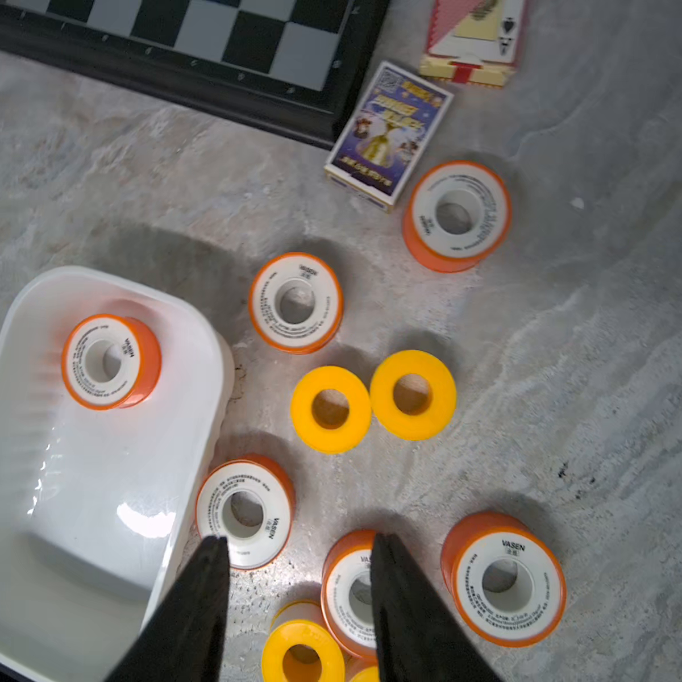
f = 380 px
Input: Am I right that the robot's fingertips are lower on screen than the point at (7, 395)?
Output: yes
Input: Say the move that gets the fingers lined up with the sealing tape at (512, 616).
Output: right 14.3 centimeters; down 17.5 centimeters
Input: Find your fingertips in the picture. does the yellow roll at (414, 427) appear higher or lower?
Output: higher
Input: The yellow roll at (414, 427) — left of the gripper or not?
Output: no
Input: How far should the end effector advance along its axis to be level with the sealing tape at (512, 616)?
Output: 8.6 centimeters
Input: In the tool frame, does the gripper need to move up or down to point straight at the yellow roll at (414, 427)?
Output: down
